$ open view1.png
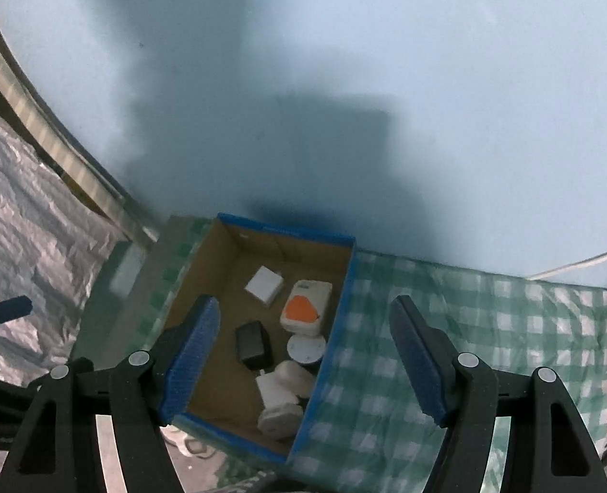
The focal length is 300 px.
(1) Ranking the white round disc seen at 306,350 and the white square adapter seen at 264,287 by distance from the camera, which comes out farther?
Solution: white square adapter
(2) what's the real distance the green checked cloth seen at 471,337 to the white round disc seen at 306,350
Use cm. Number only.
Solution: 26.4
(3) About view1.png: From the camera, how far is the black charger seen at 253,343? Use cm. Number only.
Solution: 41.1
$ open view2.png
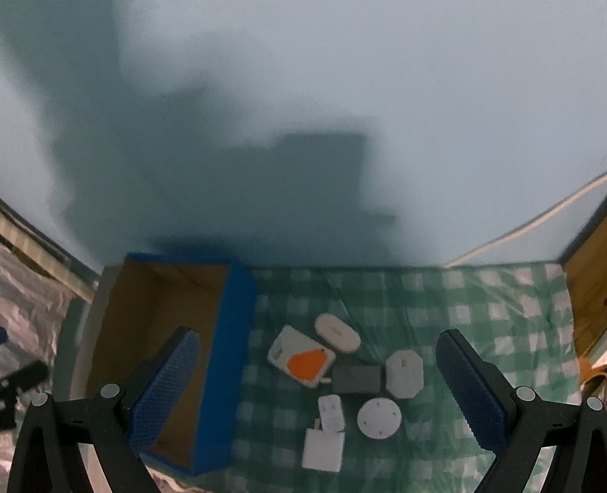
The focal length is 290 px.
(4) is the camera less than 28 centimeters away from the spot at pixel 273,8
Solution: Yes.
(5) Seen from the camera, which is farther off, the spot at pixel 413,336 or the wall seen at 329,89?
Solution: spot at pixel 413,336
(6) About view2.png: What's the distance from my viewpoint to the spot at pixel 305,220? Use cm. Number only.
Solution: 38.5
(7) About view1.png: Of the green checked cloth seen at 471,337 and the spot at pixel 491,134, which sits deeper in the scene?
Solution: green checked cloth seen at 471,337
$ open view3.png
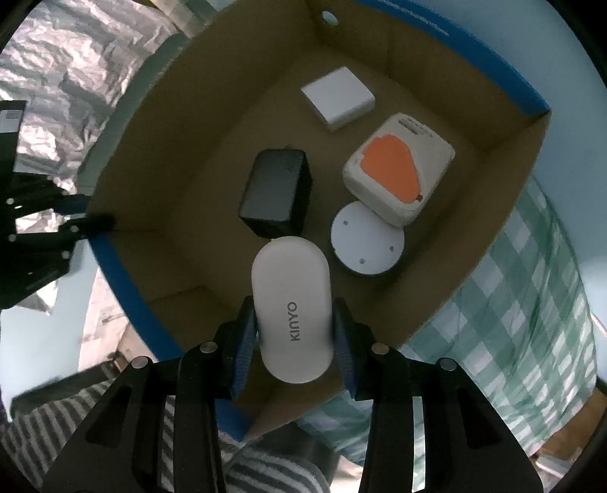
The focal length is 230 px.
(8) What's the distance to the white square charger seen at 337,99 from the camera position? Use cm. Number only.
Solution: 16.9
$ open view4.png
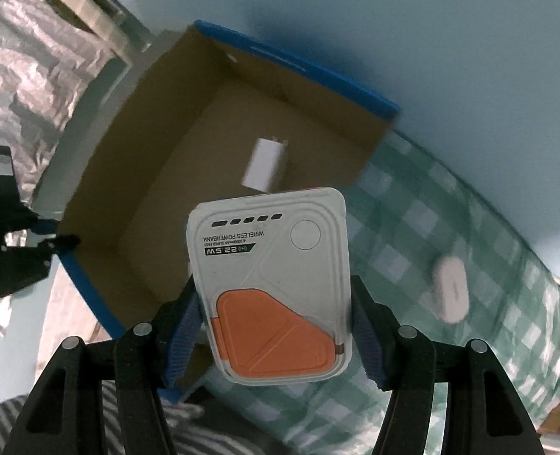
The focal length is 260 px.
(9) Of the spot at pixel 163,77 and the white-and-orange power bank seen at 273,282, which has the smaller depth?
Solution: white-and-orange power bank seen at 273,282
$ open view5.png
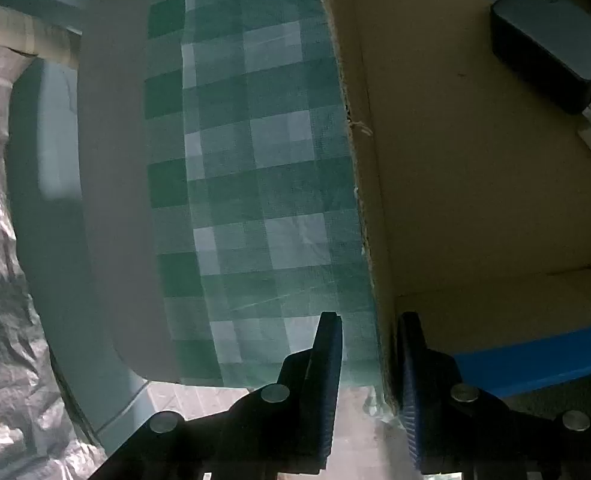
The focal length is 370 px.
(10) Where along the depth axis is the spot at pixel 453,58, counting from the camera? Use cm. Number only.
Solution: 17.7
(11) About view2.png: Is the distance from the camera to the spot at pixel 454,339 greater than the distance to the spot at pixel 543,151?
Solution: No.
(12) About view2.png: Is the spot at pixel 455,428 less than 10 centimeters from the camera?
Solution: No.
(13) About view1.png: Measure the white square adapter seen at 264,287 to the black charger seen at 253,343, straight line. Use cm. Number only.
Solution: 10.2
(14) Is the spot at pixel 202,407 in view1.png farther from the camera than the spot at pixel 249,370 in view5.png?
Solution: Yes.
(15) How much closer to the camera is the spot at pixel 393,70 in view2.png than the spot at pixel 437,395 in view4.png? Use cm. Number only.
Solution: 3.1
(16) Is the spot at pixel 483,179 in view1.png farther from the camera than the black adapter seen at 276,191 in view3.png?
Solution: Yes.
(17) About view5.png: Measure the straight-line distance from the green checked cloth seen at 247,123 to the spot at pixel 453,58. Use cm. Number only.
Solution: 12.6
